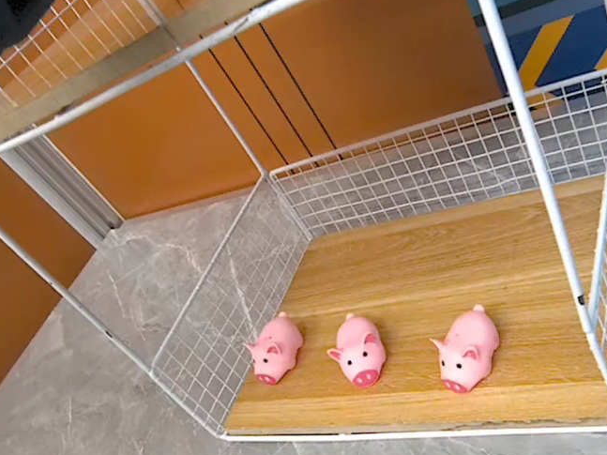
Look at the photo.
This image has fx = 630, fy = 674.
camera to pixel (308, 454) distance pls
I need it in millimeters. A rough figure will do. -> 421
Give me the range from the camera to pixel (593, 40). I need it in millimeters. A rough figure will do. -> 528
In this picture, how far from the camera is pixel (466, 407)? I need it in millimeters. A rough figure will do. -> 353
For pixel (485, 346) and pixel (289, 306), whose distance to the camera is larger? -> pixel (289, 306)
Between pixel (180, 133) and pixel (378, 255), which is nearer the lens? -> pixel (378, 255)
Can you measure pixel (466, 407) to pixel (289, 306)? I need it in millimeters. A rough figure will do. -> 213
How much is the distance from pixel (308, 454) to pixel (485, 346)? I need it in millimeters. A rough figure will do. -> 147
